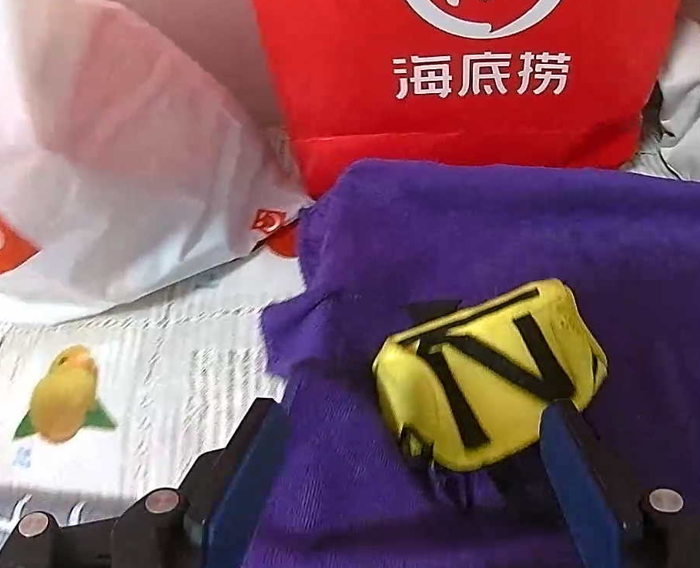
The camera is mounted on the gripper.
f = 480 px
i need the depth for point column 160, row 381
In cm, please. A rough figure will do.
25 centimetres
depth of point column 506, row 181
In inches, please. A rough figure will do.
10 inches
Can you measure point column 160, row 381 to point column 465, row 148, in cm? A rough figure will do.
22 centimetres
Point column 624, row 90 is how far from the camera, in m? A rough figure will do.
0.23 metres
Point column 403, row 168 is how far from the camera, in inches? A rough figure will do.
11 inches
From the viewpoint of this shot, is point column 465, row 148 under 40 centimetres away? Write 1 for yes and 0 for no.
1
